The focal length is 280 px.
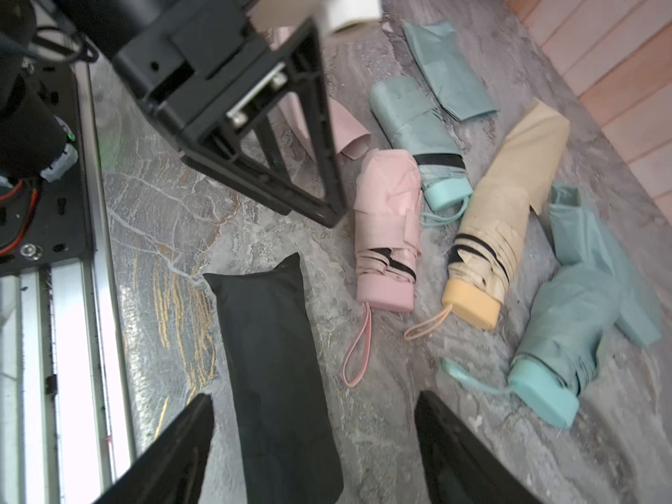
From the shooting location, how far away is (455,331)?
11.73 inches

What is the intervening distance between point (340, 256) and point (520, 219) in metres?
0.20

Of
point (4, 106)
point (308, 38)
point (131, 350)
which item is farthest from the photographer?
point (131, 350)

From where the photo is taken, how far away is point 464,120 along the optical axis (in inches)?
16.52

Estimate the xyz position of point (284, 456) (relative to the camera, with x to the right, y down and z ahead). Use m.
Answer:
(-0.039, 0.141, 0.208)

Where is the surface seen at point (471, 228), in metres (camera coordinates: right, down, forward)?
(0.145, -0.024, 0.315)

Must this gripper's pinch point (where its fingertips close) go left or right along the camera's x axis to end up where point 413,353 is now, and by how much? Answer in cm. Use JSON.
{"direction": "right", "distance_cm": 7.9}

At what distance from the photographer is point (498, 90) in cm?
47.2

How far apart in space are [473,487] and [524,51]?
69.5 cm

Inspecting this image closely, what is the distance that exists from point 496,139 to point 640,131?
0.849 ft

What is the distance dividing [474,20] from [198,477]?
70.5 centimetres

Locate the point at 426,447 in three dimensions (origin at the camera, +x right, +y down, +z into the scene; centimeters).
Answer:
(2.8, 5.7, 9.1)

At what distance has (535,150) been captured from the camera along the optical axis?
0.39m

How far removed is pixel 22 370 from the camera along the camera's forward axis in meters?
0.18

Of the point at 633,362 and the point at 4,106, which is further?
the point at 633,362

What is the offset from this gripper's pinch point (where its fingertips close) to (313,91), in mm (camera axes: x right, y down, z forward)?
(-4, -110, 18)

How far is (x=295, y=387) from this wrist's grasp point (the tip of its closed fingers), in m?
0.14

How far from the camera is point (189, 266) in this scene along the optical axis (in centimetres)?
24.1

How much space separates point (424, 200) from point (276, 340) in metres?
0.23

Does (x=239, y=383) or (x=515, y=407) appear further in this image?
(x=515, y=407)

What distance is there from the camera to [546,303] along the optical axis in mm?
317

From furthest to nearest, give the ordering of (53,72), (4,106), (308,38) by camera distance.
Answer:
(53,72), (4,106), (308,38)

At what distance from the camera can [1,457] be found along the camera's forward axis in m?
0.17

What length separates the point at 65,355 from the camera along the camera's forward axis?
0.20m

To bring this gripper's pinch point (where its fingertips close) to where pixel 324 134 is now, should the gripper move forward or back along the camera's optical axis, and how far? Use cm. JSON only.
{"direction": "forward", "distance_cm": 2.8}

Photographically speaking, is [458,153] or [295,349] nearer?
[295,349]

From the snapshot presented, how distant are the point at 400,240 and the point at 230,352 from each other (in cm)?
17.5
